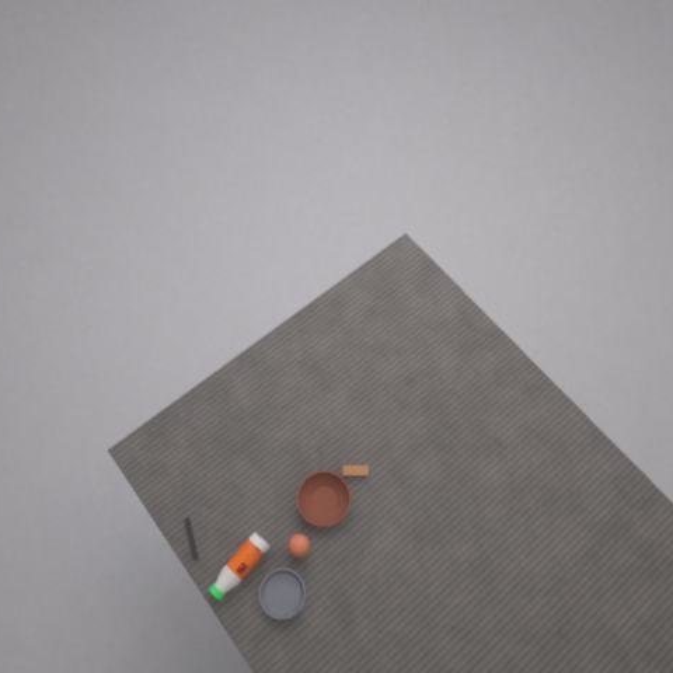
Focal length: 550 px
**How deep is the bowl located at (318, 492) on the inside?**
Around 2.7 centimetres

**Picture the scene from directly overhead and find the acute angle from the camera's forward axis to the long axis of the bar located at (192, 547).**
Around 18°

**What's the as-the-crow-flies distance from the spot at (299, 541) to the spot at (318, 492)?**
Around 10.9 centimetres

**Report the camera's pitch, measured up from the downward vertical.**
Around 21°

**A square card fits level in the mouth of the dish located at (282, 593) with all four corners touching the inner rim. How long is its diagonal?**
Around 8.3 centimetres

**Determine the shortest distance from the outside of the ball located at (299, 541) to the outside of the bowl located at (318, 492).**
Around 2.6 centimetres

